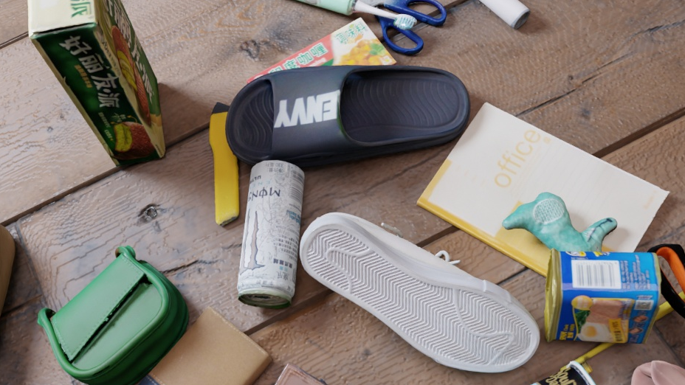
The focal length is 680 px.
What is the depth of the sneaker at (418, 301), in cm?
65.6
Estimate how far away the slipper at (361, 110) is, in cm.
71.0
